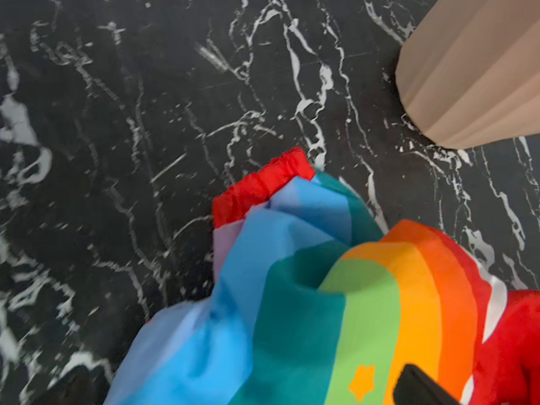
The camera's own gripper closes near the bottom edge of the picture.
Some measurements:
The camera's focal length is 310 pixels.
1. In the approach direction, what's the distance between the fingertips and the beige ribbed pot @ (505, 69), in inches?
5.2 inches more.
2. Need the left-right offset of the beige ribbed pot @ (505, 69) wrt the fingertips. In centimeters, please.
Looks like 15.0 centimeters to the right.
